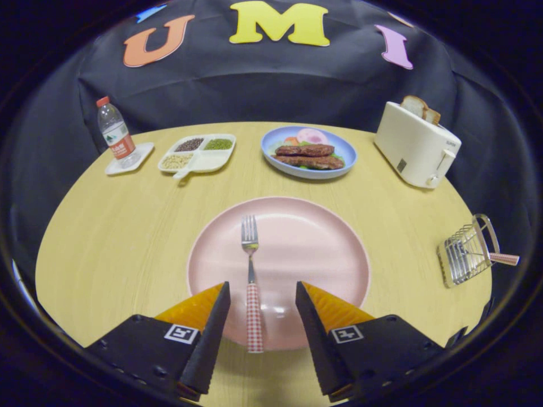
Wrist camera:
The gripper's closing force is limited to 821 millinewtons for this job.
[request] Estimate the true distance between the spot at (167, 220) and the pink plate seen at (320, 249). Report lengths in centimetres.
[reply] 23.3 centimeters.
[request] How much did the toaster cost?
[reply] The photo can't tell me what the toaster cost.
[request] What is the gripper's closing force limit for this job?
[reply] The closing force limit is 821 millinewtons.
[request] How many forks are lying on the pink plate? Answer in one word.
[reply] One
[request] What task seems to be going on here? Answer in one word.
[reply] Table-setting
